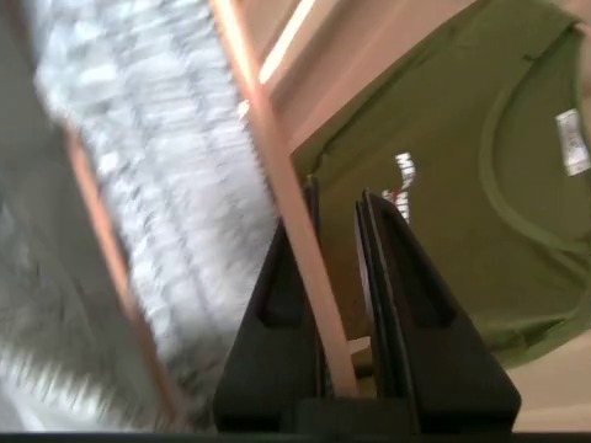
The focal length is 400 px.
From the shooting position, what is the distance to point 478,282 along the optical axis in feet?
1.252

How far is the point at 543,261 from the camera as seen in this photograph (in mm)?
341

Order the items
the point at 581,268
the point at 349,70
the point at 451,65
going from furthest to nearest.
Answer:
the point at 349,70, the point at 451,65, the point at 581,268

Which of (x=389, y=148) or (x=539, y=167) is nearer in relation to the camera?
(x=539, y=167)

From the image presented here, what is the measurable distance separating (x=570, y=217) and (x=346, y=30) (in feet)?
1.433

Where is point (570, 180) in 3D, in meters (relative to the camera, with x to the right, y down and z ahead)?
(0.241, -0.036, 0.337)

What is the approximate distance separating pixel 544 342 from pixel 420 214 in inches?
7.27

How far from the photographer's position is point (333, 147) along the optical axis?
68.6 centimetres

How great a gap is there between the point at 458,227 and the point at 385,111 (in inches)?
9.52

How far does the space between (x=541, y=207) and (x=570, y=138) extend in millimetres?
66

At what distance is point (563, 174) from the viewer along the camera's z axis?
1.122 feet

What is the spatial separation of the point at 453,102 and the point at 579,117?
0.480ft

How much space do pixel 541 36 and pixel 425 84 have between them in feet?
0.500

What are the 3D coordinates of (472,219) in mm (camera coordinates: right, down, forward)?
(182, -2, 404)

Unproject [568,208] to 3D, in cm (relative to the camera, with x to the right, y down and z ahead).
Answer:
(23.7, -1.1, 33.4)

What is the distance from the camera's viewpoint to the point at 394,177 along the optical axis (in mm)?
525

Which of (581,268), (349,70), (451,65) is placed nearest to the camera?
(581,268)

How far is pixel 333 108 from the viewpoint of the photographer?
728mm

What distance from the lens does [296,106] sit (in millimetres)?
753

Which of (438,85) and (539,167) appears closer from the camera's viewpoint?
(539,167)

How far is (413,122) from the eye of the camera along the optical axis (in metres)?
0.522

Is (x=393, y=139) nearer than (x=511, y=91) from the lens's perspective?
No

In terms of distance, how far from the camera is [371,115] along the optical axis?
614 millimetres
